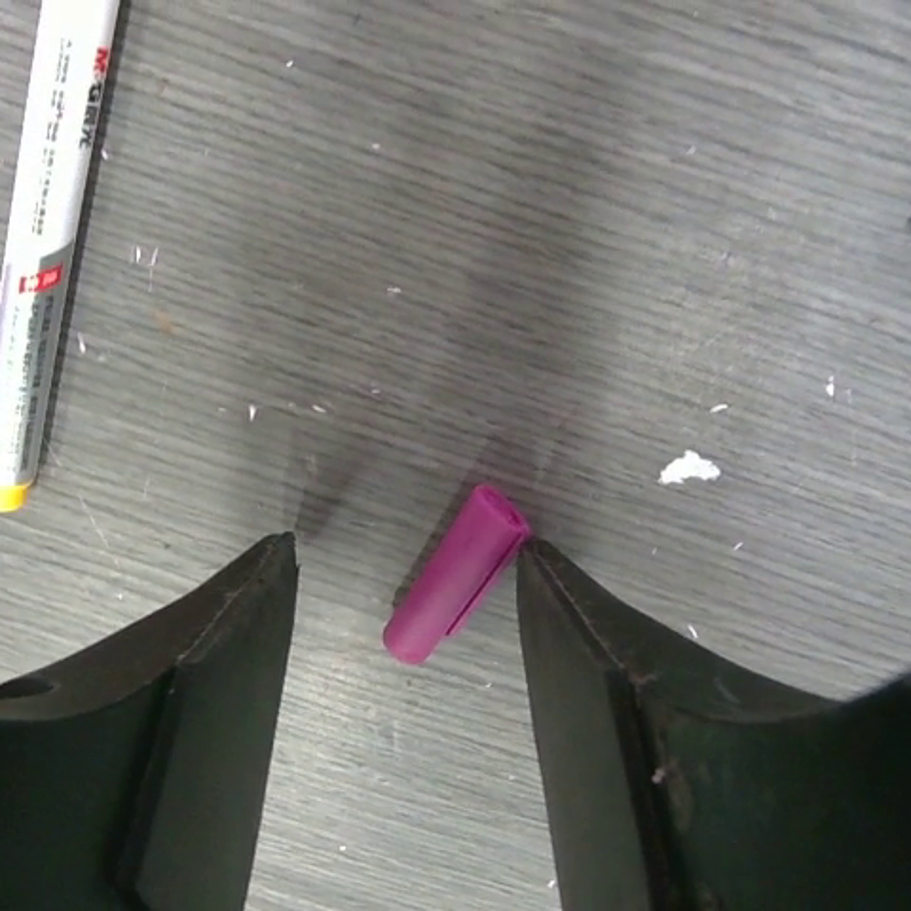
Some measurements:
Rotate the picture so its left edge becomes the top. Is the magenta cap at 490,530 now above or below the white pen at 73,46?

below

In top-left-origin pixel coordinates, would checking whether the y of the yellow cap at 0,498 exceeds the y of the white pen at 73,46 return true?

yes

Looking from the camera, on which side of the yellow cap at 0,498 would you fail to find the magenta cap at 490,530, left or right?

left

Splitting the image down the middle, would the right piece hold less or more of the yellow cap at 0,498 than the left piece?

less

